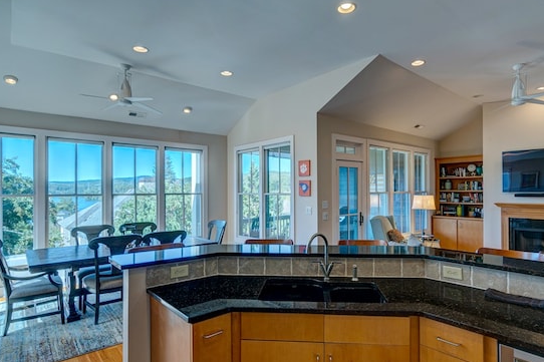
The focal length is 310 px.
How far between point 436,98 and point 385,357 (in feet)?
16.7

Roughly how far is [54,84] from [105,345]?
352 cm

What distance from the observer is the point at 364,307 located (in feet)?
5.04

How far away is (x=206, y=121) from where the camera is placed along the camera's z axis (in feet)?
20.5

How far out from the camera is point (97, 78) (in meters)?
4.52

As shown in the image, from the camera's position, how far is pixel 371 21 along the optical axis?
2994 mm

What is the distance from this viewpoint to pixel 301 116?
16.2ft

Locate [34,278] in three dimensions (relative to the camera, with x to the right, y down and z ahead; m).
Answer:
(-2.50, 1.04, 3.47)

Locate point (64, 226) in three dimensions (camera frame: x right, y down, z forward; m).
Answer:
(-3.31, 0.73, 5.25)

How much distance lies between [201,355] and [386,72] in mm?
4048

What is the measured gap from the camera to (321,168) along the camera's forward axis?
187 inches

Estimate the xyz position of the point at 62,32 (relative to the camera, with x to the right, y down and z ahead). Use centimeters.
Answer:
(-212, -151, 338)

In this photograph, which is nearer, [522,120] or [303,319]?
[303,319]

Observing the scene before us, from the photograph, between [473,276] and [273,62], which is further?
[273,62]

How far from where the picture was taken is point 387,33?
3240mm

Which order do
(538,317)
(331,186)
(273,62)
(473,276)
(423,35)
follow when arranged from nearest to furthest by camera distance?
(538,317) → (473,276) → (423,35) → (273,62) → (331,186)

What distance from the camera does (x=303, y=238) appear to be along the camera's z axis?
4.87 m

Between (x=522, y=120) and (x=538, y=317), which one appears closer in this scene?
(x=538, y=317)

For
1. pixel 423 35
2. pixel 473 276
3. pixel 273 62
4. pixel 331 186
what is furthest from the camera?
pixel 331 186

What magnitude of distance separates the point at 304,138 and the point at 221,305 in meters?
3.57

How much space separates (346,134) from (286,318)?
406 cm

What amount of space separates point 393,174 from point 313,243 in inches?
108

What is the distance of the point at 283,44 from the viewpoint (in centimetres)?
352
